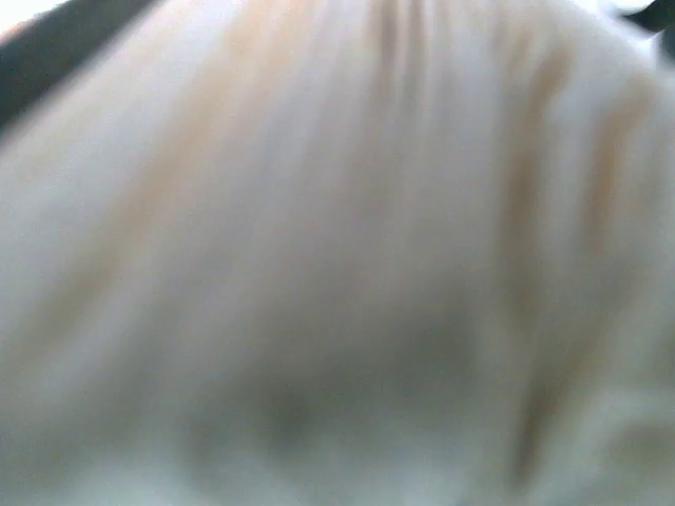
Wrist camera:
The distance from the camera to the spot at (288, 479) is 0.059 m.
